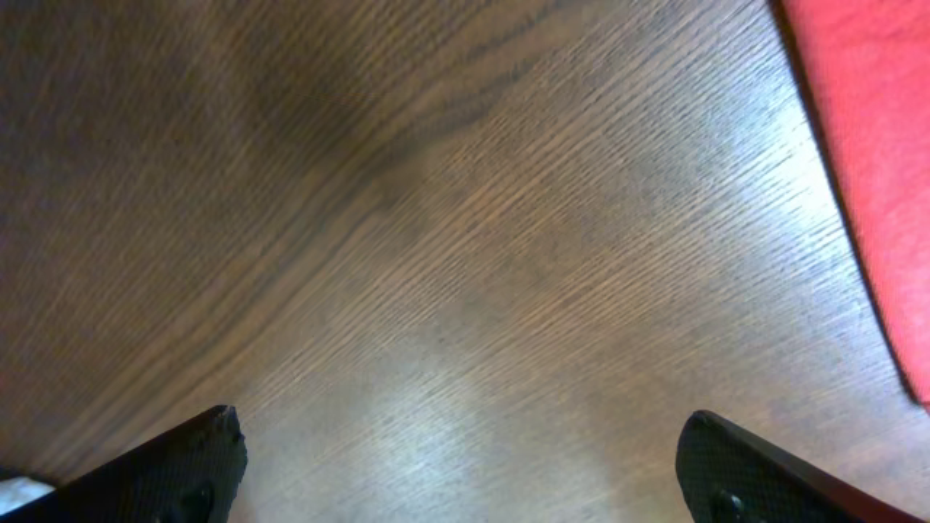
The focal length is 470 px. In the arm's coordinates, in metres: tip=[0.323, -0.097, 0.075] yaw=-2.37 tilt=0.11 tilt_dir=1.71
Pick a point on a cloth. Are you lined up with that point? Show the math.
Cloth: pixel (863, 37)
Spot straight below the gripper: (477, 239)
Error right in the picture ≈ 0.102 m
Error up in the picture ≈ 0.067 m
Picture right, in the arm's axes = (cos(yaw), sin(yaw)) = (cos(-2.37), sin(-2.37)) = (-0.717, -0.697)
Picture up, in the arm's axes = (-sin(yaw), cos(yaw)) = (0.697, -0.717)
Move = error right × picture right + error up × picture up = 0.102 × (-0.717, -0.697) + 0.067 × (0.697, -0.717) = (-0.026, -0.119) m
Target = tip + move = (0.323, -0.097) + (-0.026, -0.119) = (0.297, -0.216) m
Length of the move = √((-0.026)² + (-0.119)²) = 0.122 m
Lined up (within 0.02 m)? 0.122 ≥ 0.02, so no
